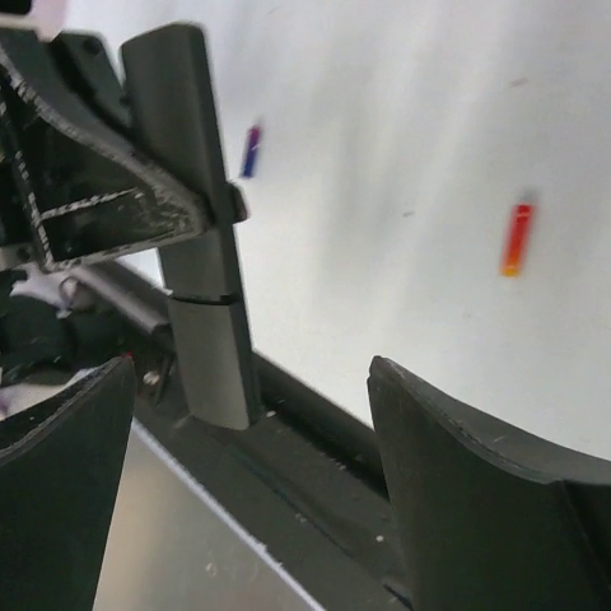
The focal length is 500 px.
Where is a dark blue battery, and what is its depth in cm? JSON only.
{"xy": [251, 150], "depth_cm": 43.0}
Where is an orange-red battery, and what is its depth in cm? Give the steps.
Position in the image: (516, 239)
Endpoints: (509, 276), (524, 204)
Size in pixels = sqrt((524 - 509)^2 + (276 - 204)^2) = 74 px
Actual size: about 4.3 cm
Distance = focal length * actual size / size in pixels = 500 * 4.3 / 74 = 29.1 cm
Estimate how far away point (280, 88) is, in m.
0.410
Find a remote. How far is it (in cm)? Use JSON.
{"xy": [205, 299], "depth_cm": 19.9}
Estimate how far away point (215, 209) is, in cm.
17.9
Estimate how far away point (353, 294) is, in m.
0.377
